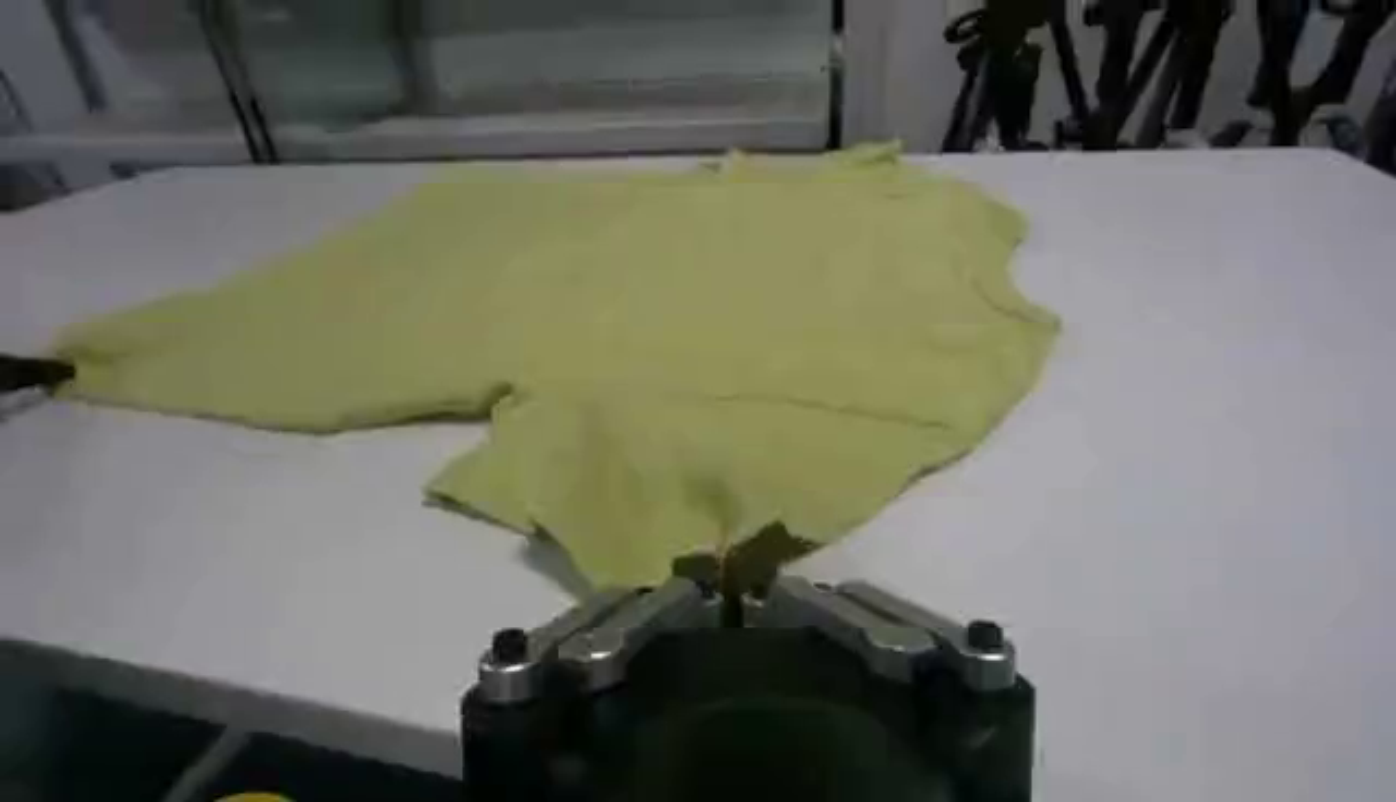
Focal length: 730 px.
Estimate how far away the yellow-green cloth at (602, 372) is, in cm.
36.6
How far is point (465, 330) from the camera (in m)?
0.402
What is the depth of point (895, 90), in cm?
142.6
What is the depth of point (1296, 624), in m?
0.197
